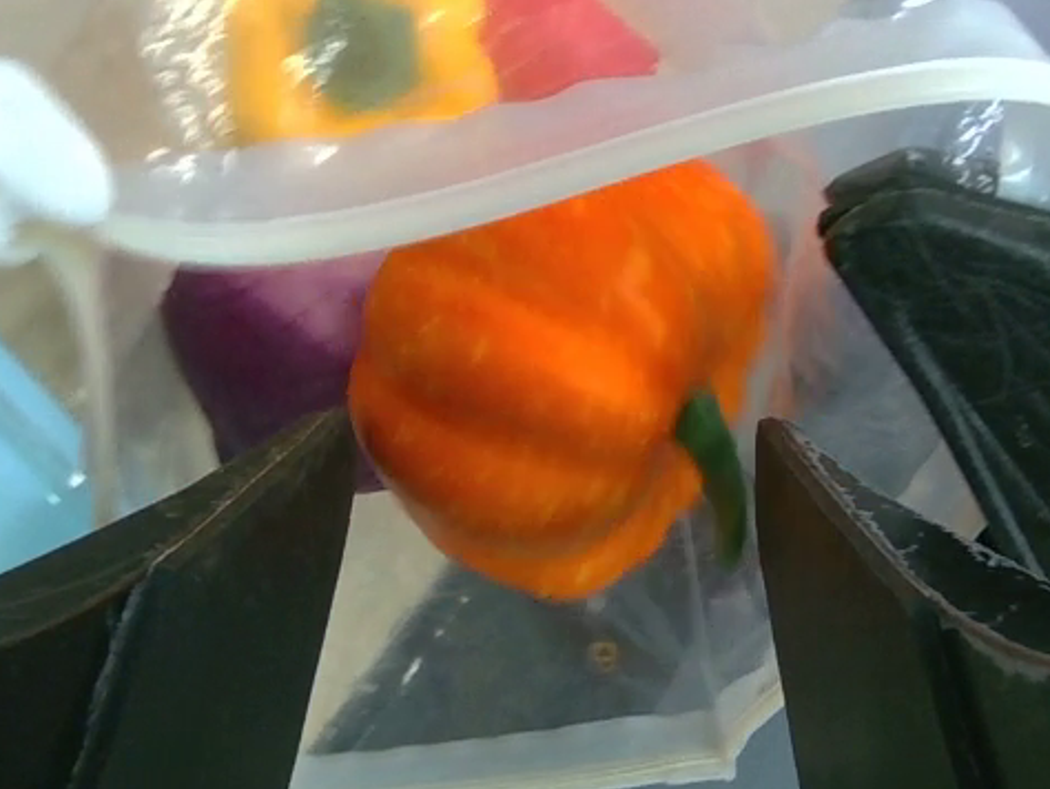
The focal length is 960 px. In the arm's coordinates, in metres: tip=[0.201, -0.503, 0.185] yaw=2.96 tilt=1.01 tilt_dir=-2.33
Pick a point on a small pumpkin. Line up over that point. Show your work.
Small pumpkin: at (563, 324)
Spot straight below the gripper: (183, 335)
Error right in the image ≈ -0.018 m (measured parallel to the ground, though from here the point appears right of the landing spot)
Error up in the image ≈ 0.019 m
Image right, in the arm's axes = (cos(yaw), sin(yaw)) = (cos(2.96), sin(2.96)) = (-0.984, 0.181)
Image up, in the arm's axes = (-sin(yaw), cos(yaw)) = (-0.181, -0.984)
Move = error right · image right + error up · image up = -0.018 · (-0.984, 0.181) + 0.019 · (-0.181, -0.984) = (0.014, -0.022) m
New position = tip + move = (0.201, -0.503) + (0.014, -0.022) = (0.215, -0.525) m
Length of the move = √(0.014² + (-0.022)²) = 0.026 m
Lined up to begin with (within 0.02 m)? 0.026 ≥ 0.02, so no
